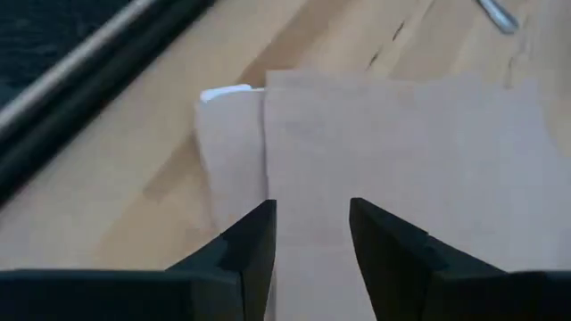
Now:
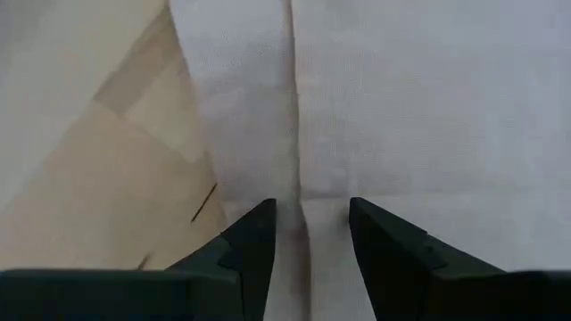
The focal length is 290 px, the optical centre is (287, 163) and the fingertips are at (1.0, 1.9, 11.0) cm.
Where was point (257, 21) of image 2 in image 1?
[244, 136]
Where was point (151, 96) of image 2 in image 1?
[178, 188]
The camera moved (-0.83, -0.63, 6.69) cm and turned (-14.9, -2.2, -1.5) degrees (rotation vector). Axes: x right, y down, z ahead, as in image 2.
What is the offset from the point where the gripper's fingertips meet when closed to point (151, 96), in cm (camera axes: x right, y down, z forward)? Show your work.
Match in image 1: (178, 188)
Lens distortion: small
With the camera's turn undone = (178, 188) rotated by (14.9, 2.2, 1.5) degrees = (190, 109)
Shift in x = 190 − 151 = 39 px
Pixels from centre = 190 − 287 = -97 px
Depth = (focal length × move right − pixels from centre × move ahead) ÷ shift = (290 × (-0.83) − (-97) × 6.69) ÷ 39 = (-240.7 − (-648.93)) ÷ 39 = 408.23 ÷ 39 = 10.5 cm
Right of the camera = (x − centre x) × depth ÷ focal length = (151 − 287) × 10.5 ÷ 290 = -4.9 cm
Down from the camera = (y − centre y) × depth ÷ focal length = (96 − 163) × 10.5 ÷ 290 = -2.4 cm
From the fingertips = (right, down, depth) − fingertips = (-4.9, -2.4, 10.5) − (1.0, 1.9, 11.0) = (-5.9, -4.3, -0.5) cm
Between the fingers? no
